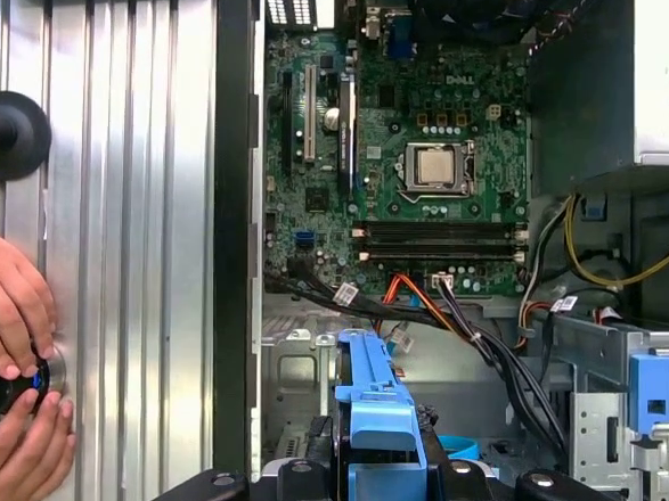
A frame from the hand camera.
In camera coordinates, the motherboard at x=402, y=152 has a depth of 41.7cm.
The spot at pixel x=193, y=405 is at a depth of 43.0cm.
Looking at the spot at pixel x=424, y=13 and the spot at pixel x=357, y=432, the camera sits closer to the spot at pixel x=357, y=432.
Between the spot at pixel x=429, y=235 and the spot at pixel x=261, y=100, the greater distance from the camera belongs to the spot at pixel x=429, y=235.
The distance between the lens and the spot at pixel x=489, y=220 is 41.6cm.
